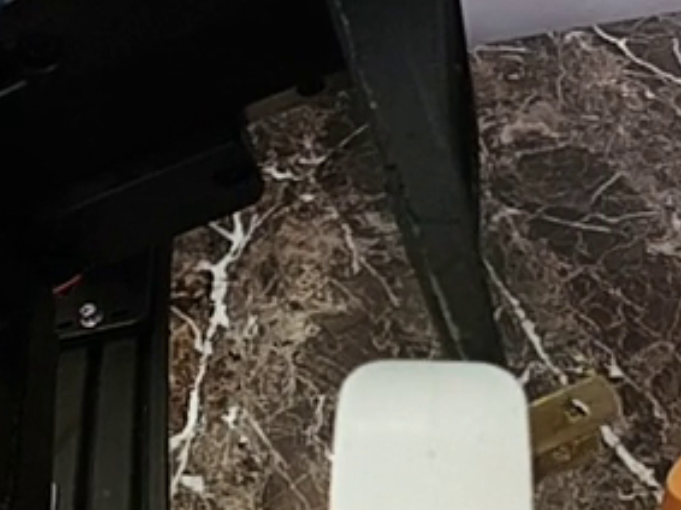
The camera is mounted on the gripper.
Distance of the spot at pixel (42, 371) from the lens?
13.8 centimetres.

Is the spot at pixel (638, 22) nearer the camera than the spot at pixel (229, 75) is? True or false?
False.

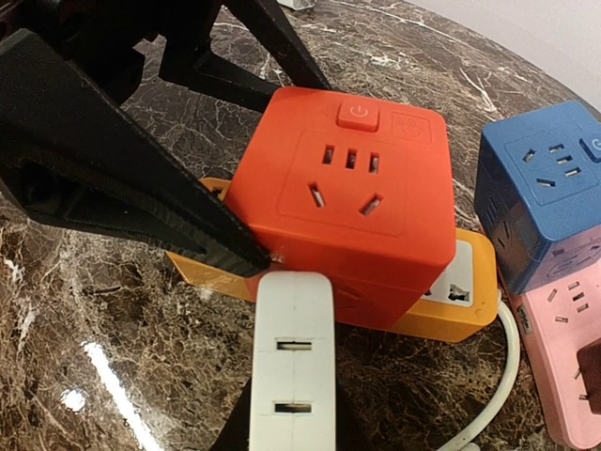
Distance of the spot at pixel (68, 380) from the lens?
13.0 centimetres.

Is the spot at pixel (387, 83) nearer the camera than the spot at pixel (468, 242) is? True or false?
False.

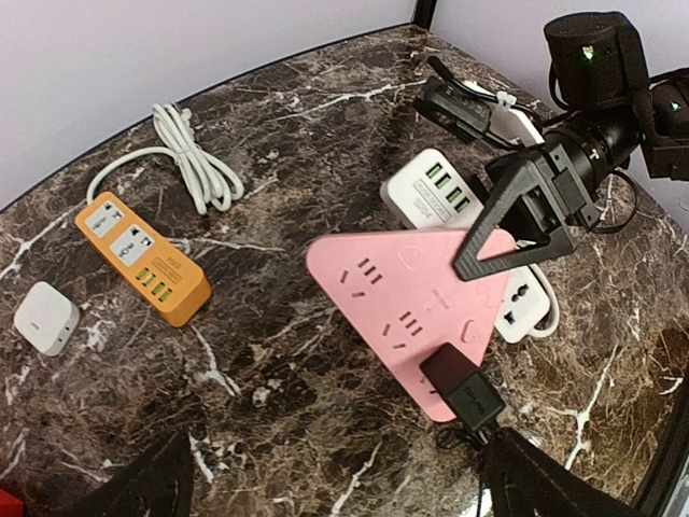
Distance of the spot at pixel (152, 321) from the lens?
29.0 centimetres.

Is the spot at pixel (512, 332) nearer the camera than the spot at pixel (296, 247) is? True or false?
True.

